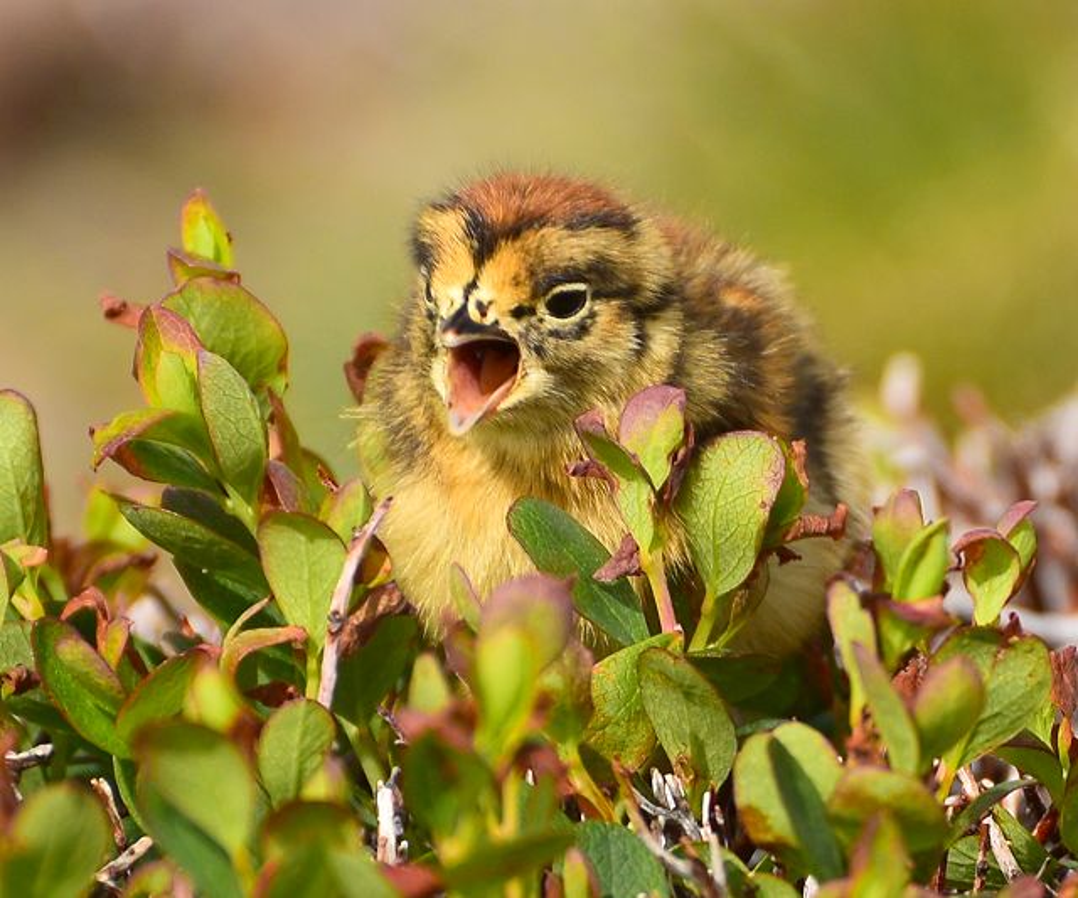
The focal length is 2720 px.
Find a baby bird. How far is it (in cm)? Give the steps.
Location: (565, 356)
Endpoints: (373, 369), (844, 396)
Size in the image = √((844 - 373)² + (396 - 369)²) = 472 px
Actual size ≈ 5.9 cm
Depth = focal length × actual size / size in the image = 2720 × 5.9 / 472 = 34.0 cm
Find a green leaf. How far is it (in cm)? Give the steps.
Location: (516, 656)
Endpoints: (489, 757), (539, 575)
Size in the image = √((539 - 489)² + (757 - 575)²) = 189 px
Actual size ≈ 1.6 cm
Depth = focal length × actual size / size in the image = 2720 × 1.6 / 189 = 23.0 cm
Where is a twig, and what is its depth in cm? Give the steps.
Location: (344, 602)
Endpoints: (319, 701), (383, 499)
Size in the image = √((383 - 319)² + (701 - 499)²) = 212 px
Actual size ≈ 2.1 cm
Depth = focal length × actual size / size in the image = 2720 × 2.1 / 212 = 26.9 cm
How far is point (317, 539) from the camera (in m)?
0.27
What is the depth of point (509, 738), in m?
0.23
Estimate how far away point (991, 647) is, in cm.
25.9
